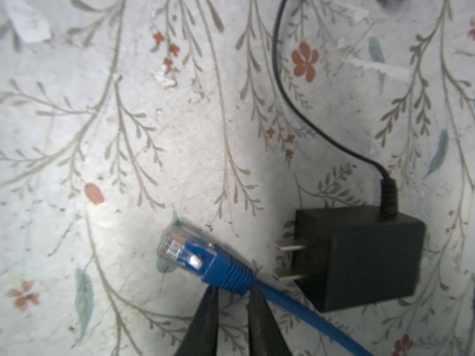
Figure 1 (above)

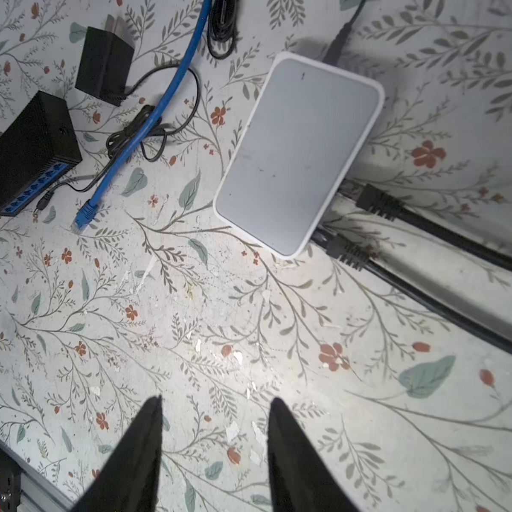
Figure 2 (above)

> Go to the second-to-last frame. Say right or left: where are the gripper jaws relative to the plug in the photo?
left
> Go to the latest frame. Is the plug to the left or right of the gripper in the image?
left
